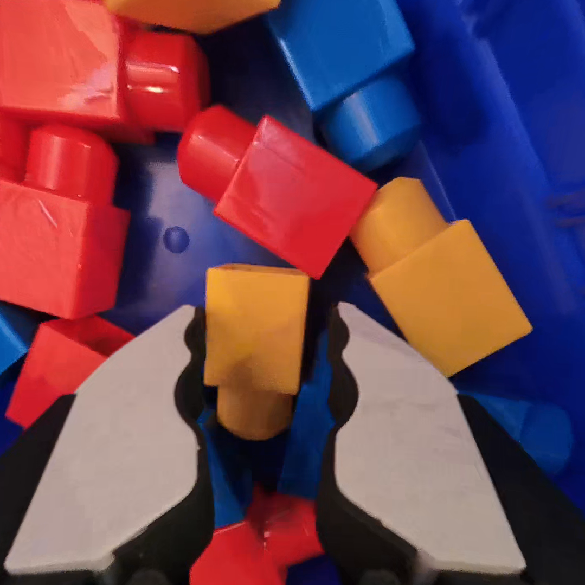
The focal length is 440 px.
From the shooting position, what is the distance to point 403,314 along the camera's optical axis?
13.2 centimetres

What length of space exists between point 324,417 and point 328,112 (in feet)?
0.299

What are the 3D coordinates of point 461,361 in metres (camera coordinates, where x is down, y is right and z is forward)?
(0.022, 0.050, 0.131)

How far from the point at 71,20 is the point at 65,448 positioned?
0.388 ft

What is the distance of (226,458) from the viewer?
0.147 metres

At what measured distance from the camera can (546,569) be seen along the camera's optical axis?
58 mm

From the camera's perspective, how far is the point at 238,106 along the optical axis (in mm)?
160

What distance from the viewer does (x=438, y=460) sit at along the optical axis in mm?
75

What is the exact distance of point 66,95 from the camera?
5.15 inches

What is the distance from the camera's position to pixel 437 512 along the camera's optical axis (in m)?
0.066

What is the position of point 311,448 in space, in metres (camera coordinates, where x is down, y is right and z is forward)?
(0.052, 0.006, 0.138)

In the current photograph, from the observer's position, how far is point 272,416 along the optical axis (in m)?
0.137

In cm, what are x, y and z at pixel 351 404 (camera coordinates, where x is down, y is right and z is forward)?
(2.5, 1.3, 9.2)

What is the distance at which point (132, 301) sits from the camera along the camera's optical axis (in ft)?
0.551
